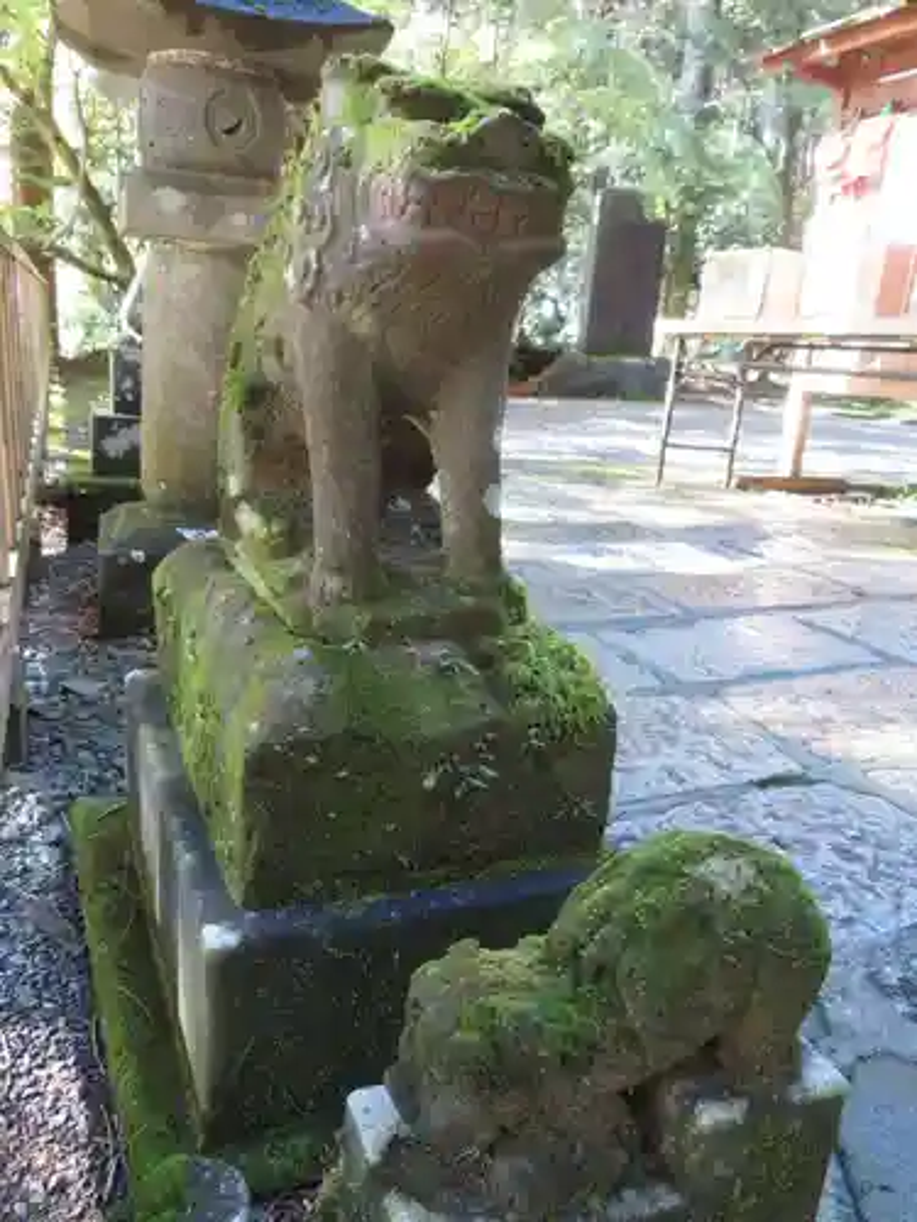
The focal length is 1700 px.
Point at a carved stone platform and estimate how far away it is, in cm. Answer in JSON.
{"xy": [289, 961], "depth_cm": 227.5}
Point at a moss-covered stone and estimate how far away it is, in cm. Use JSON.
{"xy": [375, 744], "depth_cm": 227.3}
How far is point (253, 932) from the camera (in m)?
2.261
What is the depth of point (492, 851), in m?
2.395
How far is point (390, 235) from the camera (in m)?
2.129
